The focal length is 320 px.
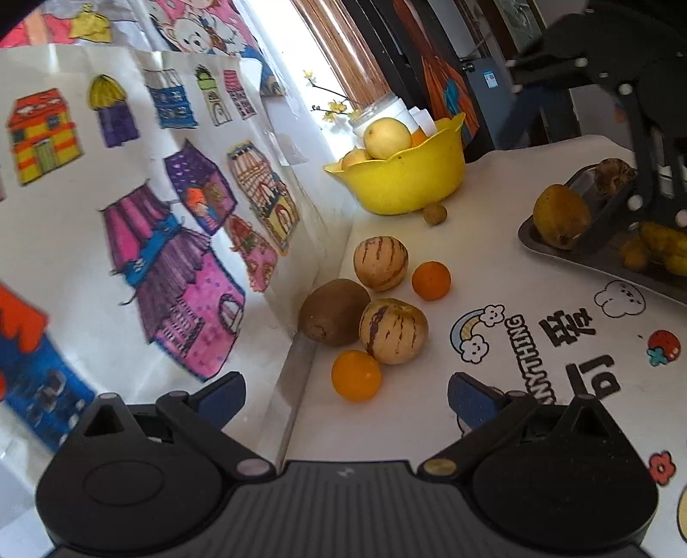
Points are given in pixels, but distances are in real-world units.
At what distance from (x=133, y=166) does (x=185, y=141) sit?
0.188 ft

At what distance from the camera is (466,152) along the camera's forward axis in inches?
37.53

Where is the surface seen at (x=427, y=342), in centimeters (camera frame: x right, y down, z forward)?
(5.9, 3.4, 22.7)

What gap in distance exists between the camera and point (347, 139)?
0.481 meters

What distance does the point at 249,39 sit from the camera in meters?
0.323

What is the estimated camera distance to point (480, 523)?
0.041 metres

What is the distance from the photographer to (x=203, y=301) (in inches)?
6.80

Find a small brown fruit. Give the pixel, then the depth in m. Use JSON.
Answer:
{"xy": [435, 213], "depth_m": 0.364}

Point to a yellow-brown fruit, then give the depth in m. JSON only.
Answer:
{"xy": [560, 216], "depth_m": 0.200}

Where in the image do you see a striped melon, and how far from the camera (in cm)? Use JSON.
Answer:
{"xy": [393, 331], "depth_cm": 20.0}

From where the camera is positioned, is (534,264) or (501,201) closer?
(534,264)

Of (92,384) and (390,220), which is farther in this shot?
(390,220)

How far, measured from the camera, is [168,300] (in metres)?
0.149

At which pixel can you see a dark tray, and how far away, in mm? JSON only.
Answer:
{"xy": [558, 253], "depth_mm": 213}

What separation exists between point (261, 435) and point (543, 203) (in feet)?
0.886

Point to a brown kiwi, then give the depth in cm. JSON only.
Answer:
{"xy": [334, 312], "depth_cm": 24.6}

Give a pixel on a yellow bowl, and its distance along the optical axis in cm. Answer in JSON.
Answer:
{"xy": [408, 180], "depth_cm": 37.0}

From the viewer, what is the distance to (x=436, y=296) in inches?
10.10

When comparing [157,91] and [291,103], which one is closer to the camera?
[157,91]

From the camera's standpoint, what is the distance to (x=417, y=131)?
37.9 cm

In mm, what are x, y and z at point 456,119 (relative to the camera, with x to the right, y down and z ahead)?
(162, -261, 395)

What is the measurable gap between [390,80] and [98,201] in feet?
2.388

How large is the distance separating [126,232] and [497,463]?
0.175 metres
